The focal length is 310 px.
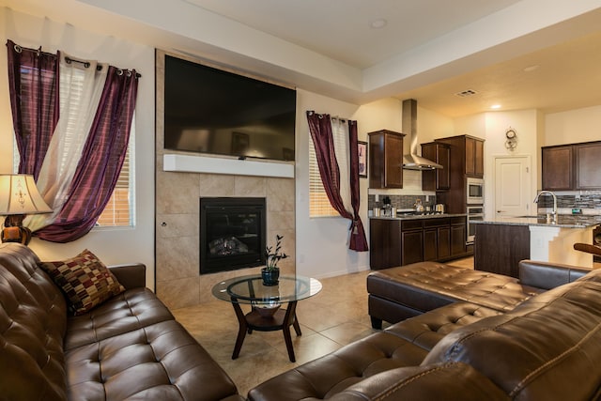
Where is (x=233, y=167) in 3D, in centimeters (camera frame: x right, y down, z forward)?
(-82, -40, 384)

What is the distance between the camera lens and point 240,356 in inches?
93.4

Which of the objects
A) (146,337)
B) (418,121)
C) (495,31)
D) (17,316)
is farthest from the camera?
(418,121)

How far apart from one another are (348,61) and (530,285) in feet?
11.4

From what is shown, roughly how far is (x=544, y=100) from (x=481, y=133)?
1230 mm

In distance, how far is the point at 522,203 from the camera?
266 inches

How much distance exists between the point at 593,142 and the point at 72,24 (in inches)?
341

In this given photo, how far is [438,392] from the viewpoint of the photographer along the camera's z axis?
520 mm

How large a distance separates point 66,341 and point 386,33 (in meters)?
4.09

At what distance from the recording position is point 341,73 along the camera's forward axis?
4469 mm

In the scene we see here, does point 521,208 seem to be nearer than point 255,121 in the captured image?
No

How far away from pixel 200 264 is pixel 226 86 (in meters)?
2.17

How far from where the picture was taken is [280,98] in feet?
14.1

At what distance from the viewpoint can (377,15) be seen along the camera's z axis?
3.36 meters

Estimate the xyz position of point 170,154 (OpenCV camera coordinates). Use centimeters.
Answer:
(-144, -51, 347)

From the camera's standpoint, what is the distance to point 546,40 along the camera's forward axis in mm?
3201

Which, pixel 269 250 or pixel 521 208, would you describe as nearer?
pixel 269 250

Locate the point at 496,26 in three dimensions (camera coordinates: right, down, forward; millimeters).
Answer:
(2057, -1825, 3287)

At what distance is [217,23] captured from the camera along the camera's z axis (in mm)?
3361

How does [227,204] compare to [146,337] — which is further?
[227,204]

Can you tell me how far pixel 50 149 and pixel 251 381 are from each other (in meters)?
2.66

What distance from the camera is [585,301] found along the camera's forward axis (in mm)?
913

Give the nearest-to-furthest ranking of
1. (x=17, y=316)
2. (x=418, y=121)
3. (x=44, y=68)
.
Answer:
(x=17, y=316), (x=44, y=68), (x=418, y=121)
